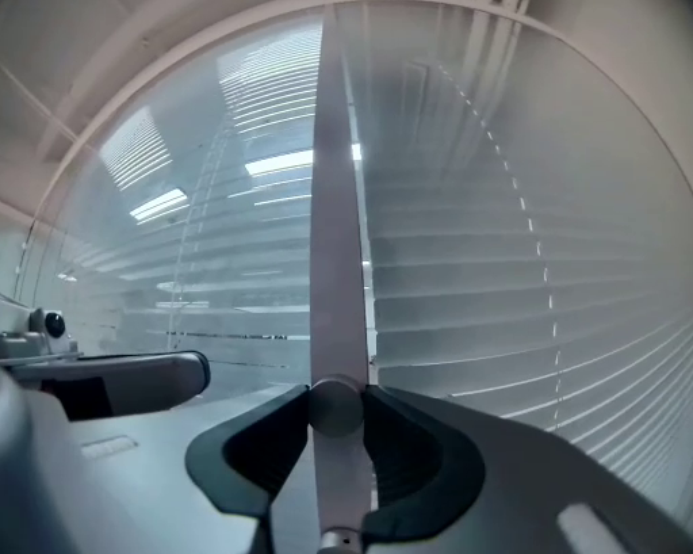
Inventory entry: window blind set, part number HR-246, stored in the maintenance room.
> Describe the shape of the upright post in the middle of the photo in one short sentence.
The post is long, straight and narrow.
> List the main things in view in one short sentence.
The photo shows window blinds, a vertical grey post, a gripper with black fingers, and reflections of ceiling lights.
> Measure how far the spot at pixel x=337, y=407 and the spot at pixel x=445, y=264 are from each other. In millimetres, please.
roughly 130 mm
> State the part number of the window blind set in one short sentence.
The part number of the window blind set is HR-246.
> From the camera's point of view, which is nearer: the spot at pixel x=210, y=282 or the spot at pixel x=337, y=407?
the spot at pixel x=337, y=407
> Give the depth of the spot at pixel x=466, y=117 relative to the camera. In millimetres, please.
roughly 192 mm
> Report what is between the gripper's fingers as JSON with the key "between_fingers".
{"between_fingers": "round grey object"}
